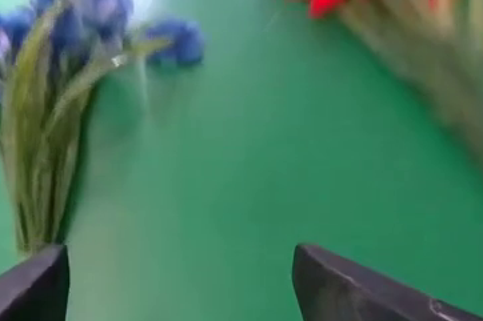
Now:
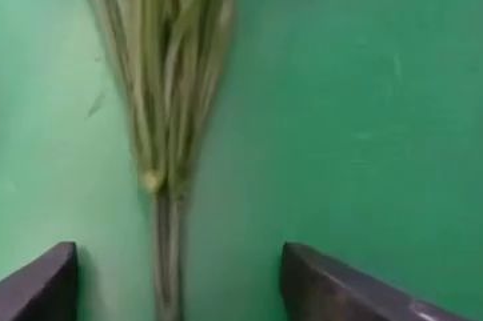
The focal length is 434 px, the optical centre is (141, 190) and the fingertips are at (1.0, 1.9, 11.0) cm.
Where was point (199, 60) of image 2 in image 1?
[53, 179]
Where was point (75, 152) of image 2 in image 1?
out of view
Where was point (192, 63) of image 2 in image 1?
[48, 181]
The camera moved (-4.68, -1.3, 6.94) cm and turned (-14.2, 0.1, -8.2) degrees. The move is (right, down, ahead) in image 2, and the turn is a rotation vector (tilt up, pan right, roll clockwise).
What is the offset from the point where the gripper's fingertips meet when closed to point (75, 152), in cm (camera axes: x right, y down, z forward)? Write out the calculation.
Same point in image 1: out of view, so can't triangulate
Depth by eye ≈ 11.7 cm
Right of the camera = (x − centre x) × depth ÷ focal length = (75 − 141) × 11.7 ÷ 434 = -1.8 cm
Down from the camera = (y − centre y) × depth ÷ focal length = (152 − 190) × 11.7 ÷ 434 = -1.0 cm
Offset = (right, down, depth) − fingertips = (-1.8, -1.0, 11.7) − (1.0, 1.9, 11.0) = (-2.8, -2.9, 0.7) cm
Would closing now pinch that exact spot? no
